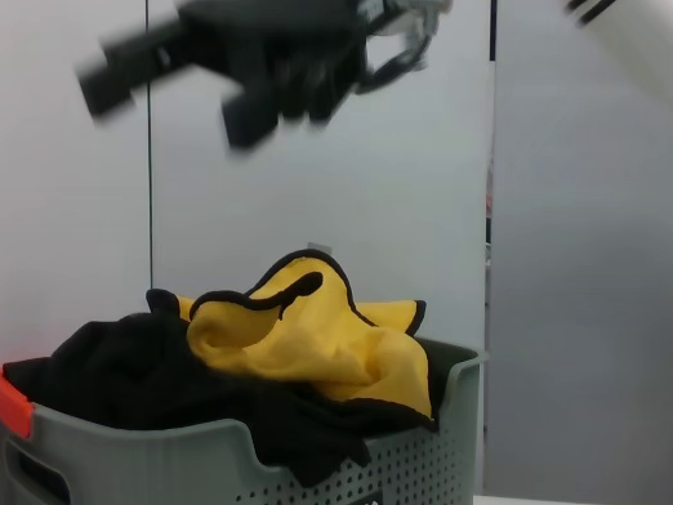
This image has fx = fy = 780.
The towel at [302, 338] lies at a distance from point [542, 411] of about 104.7 cm.
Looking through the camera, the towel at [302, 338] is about 61.0 cm away.
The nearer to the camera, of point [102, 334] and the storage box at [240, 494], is the storage box at [240, 494].
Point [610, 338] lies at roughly 151.5 cm from the camera.
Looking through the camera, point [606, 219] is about 148.5 cm away.
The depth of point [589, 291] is 150.4 cm.
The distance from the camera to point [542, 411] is 153.7 cm.
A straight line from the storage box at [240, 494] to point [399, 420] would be 13.5 cm long.
